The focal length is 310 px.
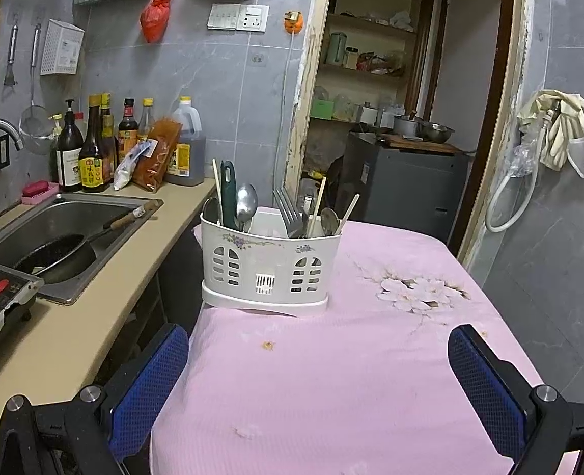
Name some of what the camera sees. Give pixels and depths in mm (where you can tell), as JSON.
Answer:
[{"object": "counter", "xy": [84, 332], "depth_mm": 330}, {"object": "open doorway", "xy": [400, 86], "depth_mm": 2020}, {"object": "pink flowered cloth", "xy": [349, 393], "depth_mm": 319}, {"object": "sink", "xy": [69, 234]}, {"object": "white plastic utensil caddy", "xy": [268, 270], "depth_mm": 404}, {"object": "spoon", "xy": [246, 201], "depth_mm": 441}]

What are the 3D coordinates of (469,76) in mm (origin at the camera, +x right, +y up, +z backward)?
(928, 869, -1322)

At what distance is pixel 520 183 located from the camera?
922 mm

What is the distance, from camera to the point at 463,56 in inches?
53.81

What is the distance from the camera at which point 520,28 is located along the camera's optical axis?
0.70 m

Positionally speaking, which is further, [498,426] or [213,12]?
[213,12]

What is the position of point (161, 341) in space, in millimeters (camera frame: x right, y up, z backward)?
(-45, -35, -96)

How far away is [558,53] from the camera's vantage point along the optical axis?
64.8 centimetres

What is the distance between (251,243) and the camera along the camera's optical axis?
0.39m

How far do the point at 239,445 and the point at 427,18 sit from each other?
96.23 inches

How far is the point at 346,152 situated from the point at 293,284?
1.45m

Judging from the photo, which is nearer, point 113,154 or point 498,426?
point 498,426

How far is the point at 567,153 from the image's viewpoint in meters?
0.61

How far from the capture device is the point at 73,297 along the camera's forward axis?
372 millimetres

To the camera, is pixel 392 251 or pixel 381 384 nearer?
pixel 381 384

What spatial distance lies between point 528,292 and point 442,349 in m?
0.76

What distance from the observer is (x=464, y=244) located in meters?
1.11

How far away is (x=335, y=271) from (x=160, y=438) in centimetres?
40.8
